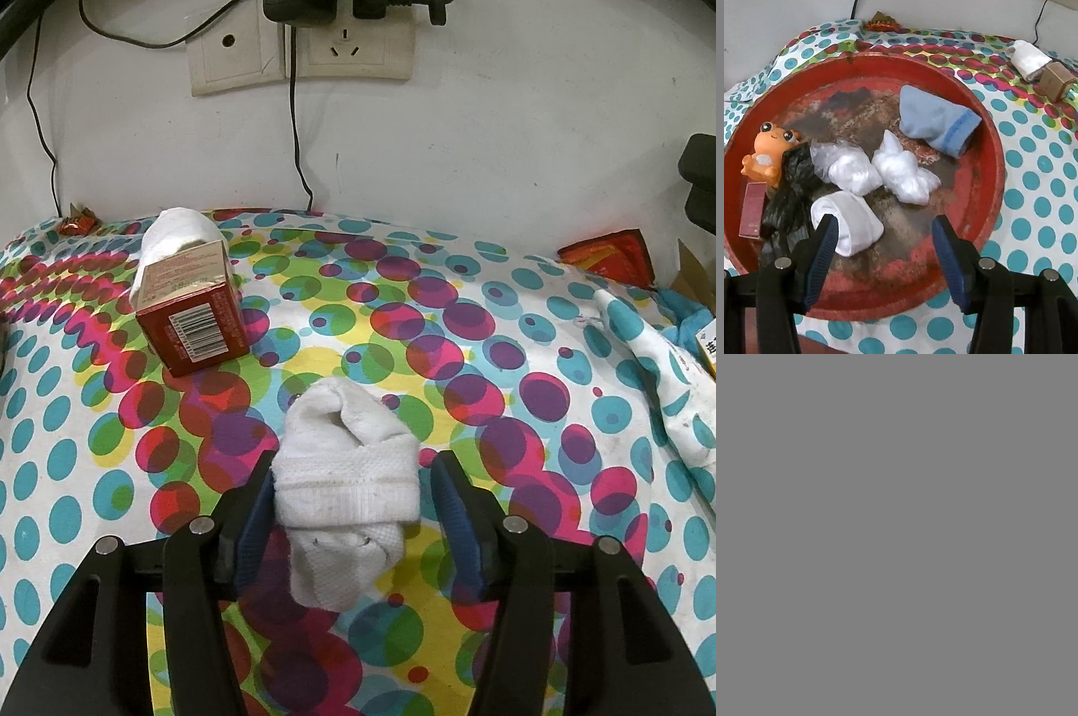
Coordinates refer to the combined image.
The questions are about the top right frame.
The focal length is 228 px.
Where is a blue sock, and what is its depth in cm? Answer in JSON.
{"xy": [938, 121], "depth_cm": 22.5}
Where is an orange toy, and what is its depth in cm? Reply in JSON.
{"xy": [764, 154], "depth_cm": 22.4}
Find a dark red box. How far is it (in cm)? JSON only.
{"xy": [752, 210], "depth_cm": 20.1}
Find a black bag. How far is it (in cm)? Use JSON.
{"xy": [794, 195], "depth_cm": 21.1}
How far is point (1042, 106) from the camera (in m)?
0.271
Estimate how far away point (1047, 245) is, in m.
0.178
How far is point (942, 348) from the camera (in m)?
0.144
